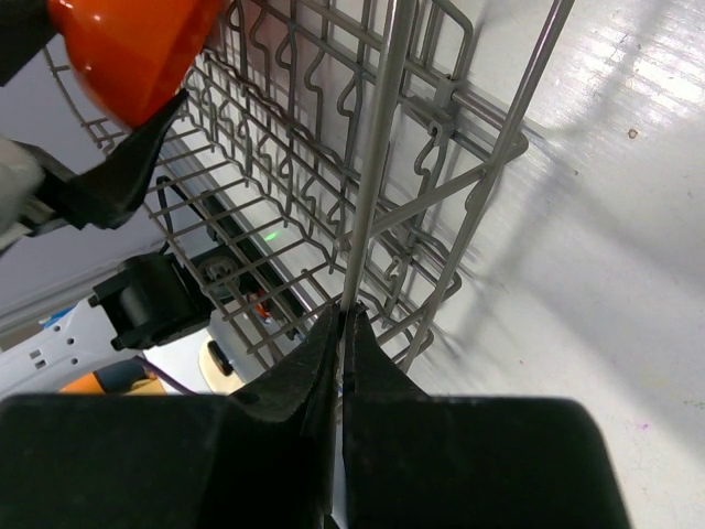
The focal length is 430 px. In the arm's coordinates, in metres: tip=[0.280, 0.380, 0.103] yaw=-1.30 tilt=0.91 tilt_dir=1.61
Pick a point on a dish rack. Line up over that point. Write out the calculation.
Dish rack: at (288, 164)
Going straight down, the gripper lands at: (505, 224)
Gap right in the image ≈ -0.181 m
Gap up in the image ≈ -0.040 m, ignoring height (the point only appears above the landing spot because of the viewpoint)
Image right, in the arm's axes = (cos(yaw), sin(yaw)) = (cos(-1.30), sin(-1.30)) = (0.267, -0.964)
Image up, in the arm's axes = (-sin(yaw), cos(yaw)) = (0.964, 0.267)
Move = gap right * image right + gap up * image up = -0.181 * (0.267, -0.964) + (-0.040) * (0.964, 0.267) = (-0.087, 0.164) m
Target = tip + move = (0.280, 0.380) + (-0.087, 0.164) = (0.193, 0.544) m
Distance to move = sqrt((-0.087)^2 + 0.164^2) = 0.186 m
Already lined up (within 0.02 m)? 0.186 >= 0.02, so no
